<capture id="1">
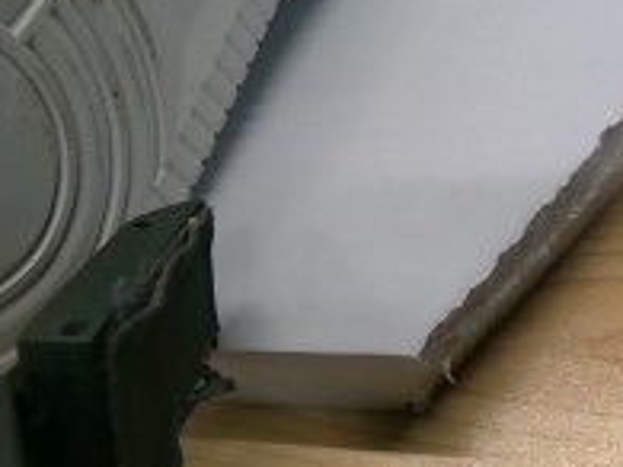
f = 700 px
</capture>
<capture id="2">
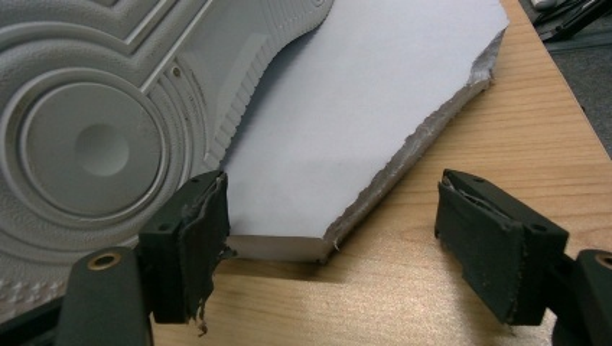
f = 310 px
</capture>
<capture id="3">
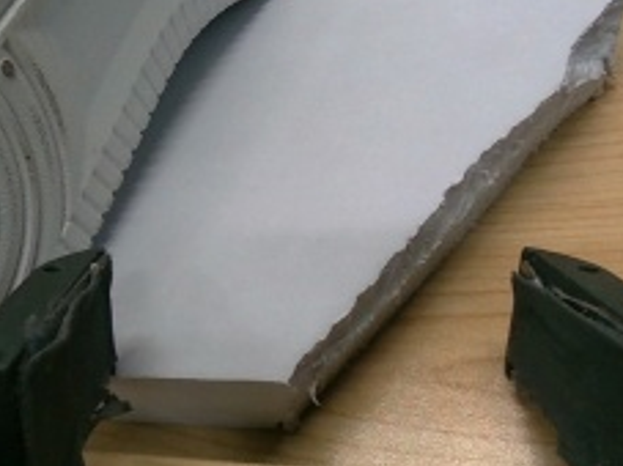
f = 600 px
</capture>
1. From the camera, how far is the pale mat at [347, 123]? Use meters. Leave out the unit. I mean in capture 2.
0.127
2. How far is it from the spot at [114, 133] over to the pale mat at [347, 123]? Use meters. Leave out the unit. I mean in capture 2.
0.081
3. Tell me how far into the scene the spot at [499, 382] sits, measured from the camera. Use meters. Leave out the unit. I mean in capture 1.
0.110
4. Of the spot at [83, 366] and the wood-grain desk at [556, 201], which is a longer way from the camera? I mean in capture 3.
wood-grain desk at [556, 201]
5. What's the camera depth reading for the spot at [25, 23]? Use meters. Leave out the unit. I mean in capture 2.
0.065
